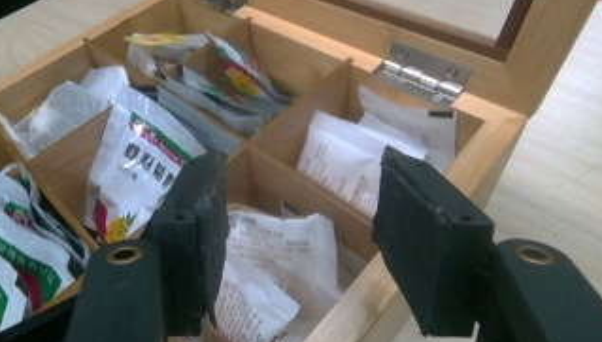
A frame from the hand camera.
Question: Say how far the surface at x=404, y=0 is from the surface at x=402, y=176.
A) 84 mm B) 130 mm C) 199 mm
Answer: B

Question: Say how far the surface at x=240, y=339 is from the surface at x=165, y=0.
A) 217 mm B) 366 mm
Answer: A

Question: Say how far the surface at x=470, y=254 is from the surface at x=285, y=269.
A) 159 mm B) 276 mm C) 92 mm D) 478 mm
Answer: C

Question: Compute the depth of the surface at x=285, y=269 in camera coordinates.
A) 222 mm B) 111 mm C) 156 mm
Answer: C

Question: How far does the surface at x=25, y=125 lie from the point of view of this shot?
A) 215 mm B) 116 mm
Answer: A

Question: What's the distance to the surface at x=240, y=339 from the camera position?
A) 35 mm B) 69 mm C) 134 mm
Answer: C

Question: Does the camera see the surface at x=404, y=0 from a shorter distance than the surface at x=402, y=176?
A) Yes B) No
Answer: B

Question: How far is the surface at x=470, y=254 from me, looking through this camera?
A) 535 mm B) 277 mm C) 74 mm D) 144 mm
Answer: C

